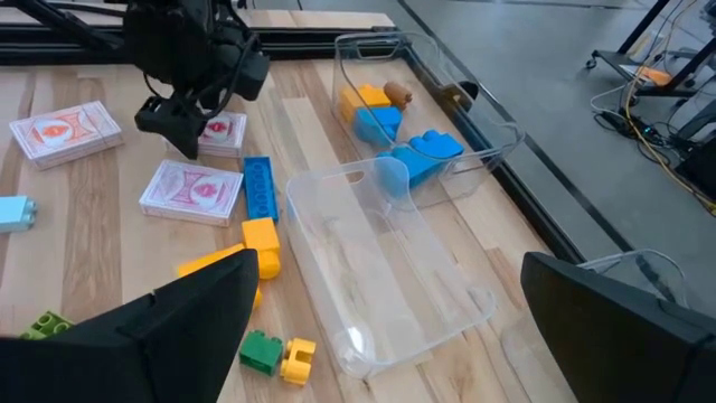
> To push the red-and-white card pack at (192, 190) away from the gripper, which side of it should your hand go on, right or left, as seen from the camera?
Right
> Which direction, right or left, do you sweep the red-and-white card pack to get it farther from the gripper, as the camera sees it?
Left
